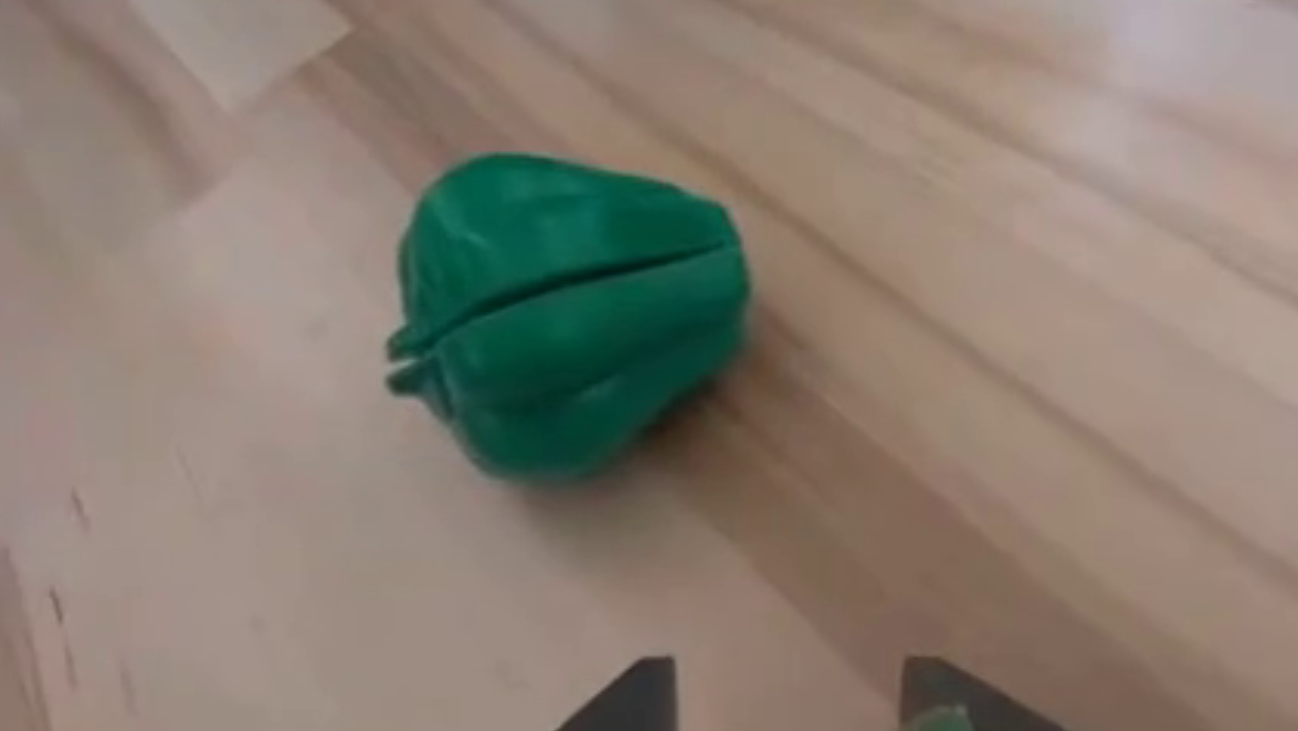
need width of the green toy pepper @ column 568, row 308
53 millimetres
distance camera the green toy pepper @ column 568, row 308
144 millimetres
